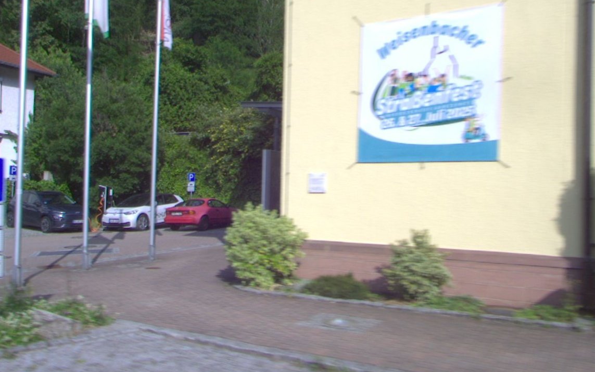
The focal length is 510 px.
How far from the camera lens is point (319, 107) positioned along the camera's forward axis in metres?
8.11

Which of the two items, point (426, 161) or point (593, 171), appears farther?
point (426, 161)

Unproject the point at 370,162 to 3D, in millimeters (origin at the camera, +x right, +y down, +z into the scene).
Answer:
(1083, -334, 7644)

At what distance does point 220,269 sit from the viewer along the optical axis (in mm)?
10289

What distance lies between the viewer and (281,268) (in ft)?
25.1

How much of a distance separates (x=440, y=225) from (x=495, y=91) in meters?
1.86

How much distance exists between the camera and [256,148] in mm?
23483

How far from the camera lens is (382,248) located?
7438mm

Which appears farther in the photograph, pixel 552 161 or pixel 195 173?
pixel 195 173

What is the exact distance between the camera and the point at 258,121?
24.0m

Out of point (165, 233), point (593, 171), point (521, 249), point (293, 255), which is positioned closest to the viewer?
point (593, 171)

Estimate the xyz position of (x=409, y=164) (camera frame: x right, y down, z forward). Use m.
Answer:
(1.60, -0.29, 7.34)

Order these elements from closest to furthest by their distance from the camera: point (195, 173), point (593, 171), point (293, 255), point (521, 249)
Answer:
1. point (593, 171)
2. point (521, 249)
3. point (293, 255)
4. point (195, 173)

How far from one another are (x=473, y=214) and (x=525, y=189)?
712 mm

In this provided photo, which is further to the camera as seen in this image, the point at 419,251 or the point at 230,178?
the point at 230,178

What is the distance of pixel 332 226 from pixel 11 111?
22.9 meters

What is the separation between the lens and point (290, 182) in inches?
328

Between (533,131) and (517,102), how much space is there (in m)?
0.41

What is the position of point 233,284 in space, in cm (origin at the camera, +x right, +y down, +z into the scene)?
(-104, 155, 830)

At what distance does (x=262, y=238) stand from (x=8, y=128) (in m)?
22.3

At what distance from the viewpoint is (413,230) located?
23.9ft

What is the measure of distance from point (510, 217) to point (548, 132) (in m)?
1.13

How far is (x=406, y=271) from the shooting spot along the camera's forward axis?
6535 mm
